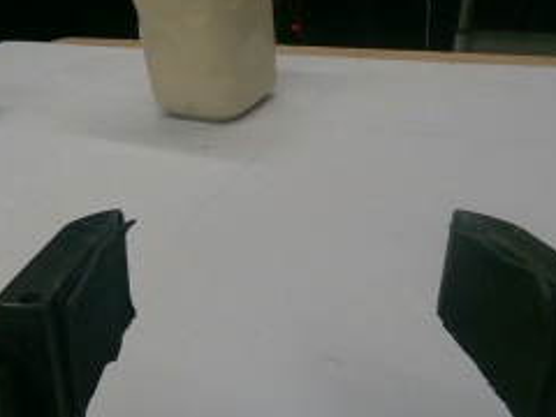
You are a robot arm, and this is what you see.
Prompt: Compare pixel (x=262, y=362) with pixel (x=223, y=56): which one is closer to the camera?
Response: pixel (x=262, y=362)

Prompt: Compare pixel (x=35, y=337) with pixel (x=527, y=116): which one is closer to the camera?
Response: pixel (x=35, y=337)

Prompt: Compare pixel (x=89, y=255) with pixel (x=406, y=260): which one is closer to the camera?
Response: pixel (x=89, y=255)

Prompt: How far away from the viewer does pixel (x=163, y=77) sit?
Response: 37.0 centimetres

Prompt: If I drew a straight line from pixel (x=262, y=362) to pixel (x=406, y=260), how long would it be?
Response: 8.3 centimetres

